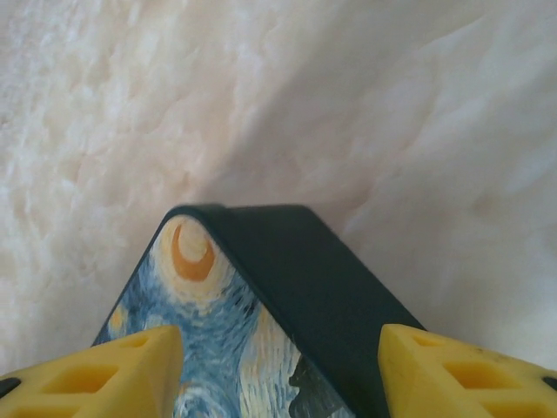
### What is the distance between the camera and point (519, 131)? Answer in a sentence.
Point (519, 131) appears at a camera distance of 122 millimeters.

### Please tell me whether point (446, 158) or point (221, 357) is farther from the camera. Answer in a sentence.
Comparing point (446, 158) with point (221, 357), the object at greater depth is point (446, 158).

### Please report the distance between the lens and point (325, 77). Answer in a sentence.
Judging by eye, point (325, 77) is 163 millimeters from the camera.

### Point (332, 57) — depth? Answer in a sentence.
The image puts point (332, 57) at a depth of 160 millimeters.

